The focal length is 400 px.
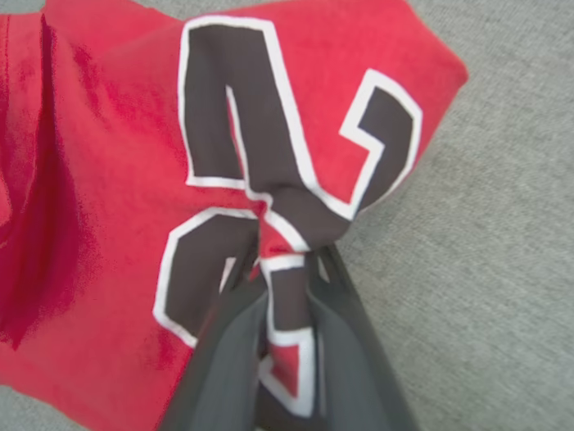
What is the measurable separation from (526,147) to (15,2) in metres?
0.290

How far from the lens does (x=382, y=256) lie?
0.143 meters

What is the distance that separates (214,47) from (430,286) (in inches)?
3.97

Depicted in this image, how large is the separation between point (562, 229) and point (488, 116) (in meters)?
0.046

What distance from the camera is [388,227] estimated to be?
144mm

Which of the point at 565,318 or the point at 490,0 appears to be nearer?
the point at 565,318

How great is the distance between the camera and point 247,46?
0.089 metres

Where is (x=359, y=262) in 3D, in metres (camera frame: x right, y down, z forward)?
(0.025, 0.017, 0.144)

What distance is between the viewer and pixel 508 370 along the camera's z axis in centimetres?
12.6

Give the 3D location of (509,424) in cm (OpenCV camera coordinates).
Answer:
(6.6, 6.2, 12.4)

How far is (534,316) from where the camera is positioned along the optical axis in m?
0.128

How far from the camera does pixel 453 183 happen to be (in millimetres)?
143

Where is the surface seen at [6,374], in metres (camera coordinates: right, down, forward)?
(-0.114, 0.064, 0.160)

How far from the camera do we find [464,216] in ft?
0.457

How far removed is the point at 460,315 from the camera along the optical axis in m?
0.133

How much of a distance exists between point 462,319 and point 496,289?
0.048ft

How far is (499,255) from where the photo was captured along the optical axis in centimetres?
13.4

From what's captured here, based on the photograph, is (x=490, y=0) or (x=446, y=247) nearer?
(x=446, y=247)

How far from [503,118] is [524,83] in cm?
1.6

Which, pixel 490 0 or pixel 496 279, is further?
pixel 490 0
